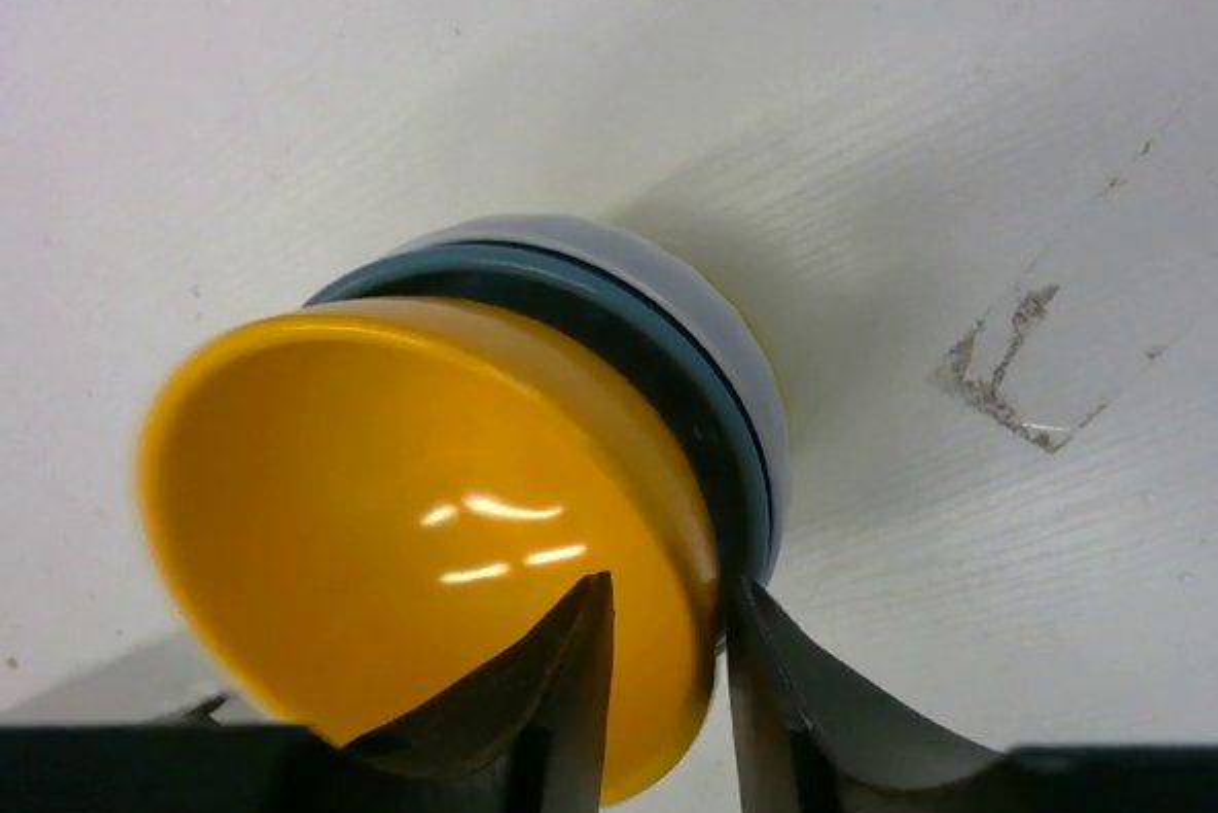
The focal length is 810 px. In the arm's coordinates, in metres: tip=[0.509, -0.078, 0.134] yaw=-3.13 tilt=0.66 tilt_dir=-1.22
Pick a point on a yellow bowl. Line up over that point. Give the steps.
Yellow bowl: at (381, 480)
Going straight down, the gripper lands at: (761, 458)
Gap right in the picture ≈ -0.071 m
Gap up in the picture ≈ 0.012 m, after correcting for the viewing angle (in raw pixels, the point is below the landing spot)
Picture right, in the arm's axes = (cos(yaw), sin(yaw)) = (cos(-3.13), sin(-3.13)) = (-1.000, -0.012)
Picture up, in the arm's axes = (-sin(yaw), cos(yaw)) = (0.012, -1.000)
Move = gap right × picture right + gap up × picture up = -0.071 × (-1.000, -0.012) + 0.012 × (0.012, -1.000) = (0.071, -0.011) m
Goal = tip + move = (0.509, -0.078) + (0.071, -0.011) = (0.580, -0.089) m
Distance to move = √(0.071² + (-0.011)²) = 0.072 m
Lined up already (within 0.02 m)? 0.072 ≥ 0.02, so no
